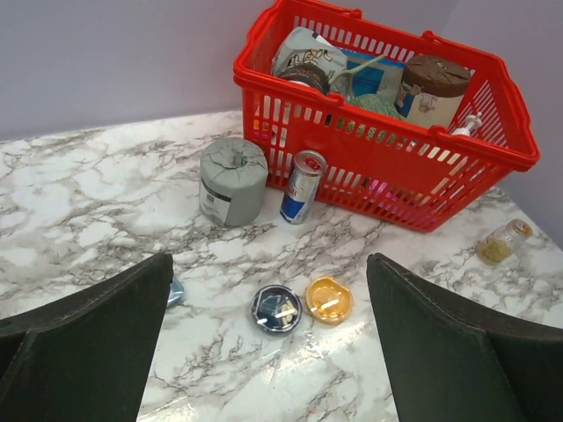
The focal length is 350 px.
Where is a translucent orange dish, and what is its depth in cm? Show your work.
Pixel: (328, 299)
Opposite edges: (308, 288), (348, 315)
Size in the image = sqrt((348 - 308)**2 + (315 - 288)**2) = 48 px
Physical size ~ 7.3 cm
Distance = focal length * physical size / size in the image = 350 * 7.3 / 48 = 53.2 cm
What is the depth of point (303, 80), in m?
0.531
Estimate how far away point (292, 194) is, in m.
0.571
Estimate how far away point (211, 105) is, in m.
0.776
